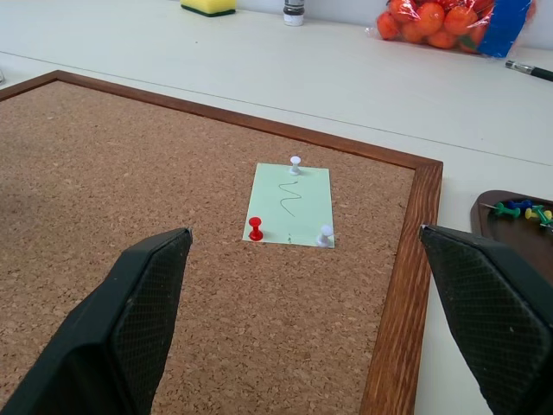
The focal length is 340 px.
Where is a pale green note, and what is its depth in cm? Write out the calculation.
Location: (289, 205)
Endpoints: (249, 200), (331, 208)
Size in pixels = sqrt((331 - 249)^2 + (208 - 200)^2) = 82 px
Real size: about 5.0 cm
Depth = focal length * real size / size in pixels = 340 * 5.0 / 82 = 20.7 cm
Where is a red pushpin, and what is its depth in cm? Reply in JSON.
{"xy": [257, 228], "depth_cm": 18.6}
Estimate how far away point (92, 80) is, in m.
0.346
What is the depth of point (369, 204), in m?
0.214
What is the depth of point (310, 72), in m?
0.427
